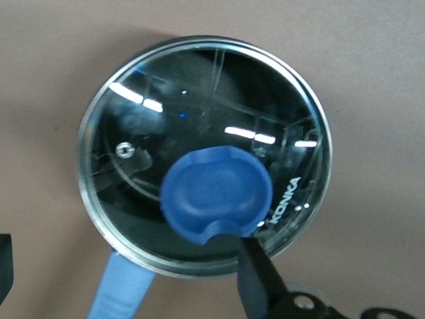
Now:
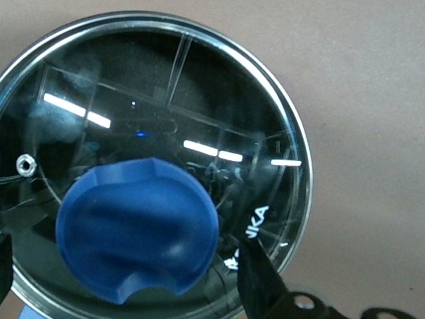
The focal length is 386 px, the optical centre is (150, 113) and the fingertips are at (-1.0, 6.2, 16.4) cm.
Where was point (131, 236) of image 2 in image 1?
[212, 198]
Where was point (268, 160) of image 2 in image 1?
[293, 142]
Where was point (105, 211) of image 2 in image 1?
[195, 182]
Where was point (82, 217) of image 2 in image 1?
[180, 186]
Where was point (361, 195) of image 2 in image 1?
[367, 167]
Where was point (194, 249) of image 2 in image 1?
[254, 206]
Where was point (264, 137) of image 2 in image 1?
[291, 123]
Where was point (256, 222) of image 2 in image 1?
[291, 188]
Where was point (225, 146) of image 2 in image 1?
[260, 130]
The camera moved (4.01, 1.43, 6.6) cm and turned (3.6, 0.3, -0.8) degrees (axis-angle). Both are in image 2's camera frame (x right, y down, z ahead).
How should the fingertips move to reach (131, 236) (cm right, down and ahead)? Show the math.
Match in image 1: (212, 198)
Lens distortion: small
Without the rotation = (212, 198) rotated by (-3.6, -0.3, 0.8) degrees = (210, 225)
Shift in x = 210 − 131 = 79 px
Pixels from centre = 210 − 150 = 60 px
Depth = (focal length × move right − pixels from centre × move ahead) / shift = (386 × 4.01 − 60 × 6.6) / 79 = (1547.86 − 396) / 79 = 1151.86 / 79 = 14.6 cm
Right of the camera = (x − centre x) × depth / focal length = (131 − 150) × 14.6 / 386 = -0.7 cm
Down from the camera = (y − centre y) × depth / focal length = (236 − 113) × 14.6 / 386 = 4.7 cm
Offset = (right, down, depth) − fingertips = (-0.7, 4.7, 14.6) − (-1.0, 6.2, 16.4) = (0.3, -1.5, -1.8) cm
If I closed now, would that point be between the fingertips? maybe
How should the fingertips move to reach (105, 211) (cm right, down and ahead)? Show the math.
Match in image 1: (195, 182)
Lens distortion: small
Without the rotation = (195, 182) rotated by (-3.6, -0.3, 0.8) degrees = (192, 208)
Shift in x = 192 − 105 = 87 px
Pixels from centre = 192 − 150 = 42 px
Depth = (focal length × move right − pixels from centre × move ahead) / shift = (386 × 4.01 − 42 × 6.6) / 87 = (1547.86 − 277.2) / 87 = 1270.66 / 87 = 14.6 cm
Right of the camera = (x − centre x) × depth / focal length = (105 − 150) × 14.6 / 386 = -1.7 cm
Down from the camera = (y − centre y) × depth / focal length = (211 − 113) × 14.6 / 386 = 3.7 cm
Offset = (right, down, depth) − fingertips = (-1.7, 3.7, 14.6) − (-1.0, 6.2, 16.4) = (-0.7, -2.5, -1.8) cm
If I closed now, would that point be between the fingertips? no
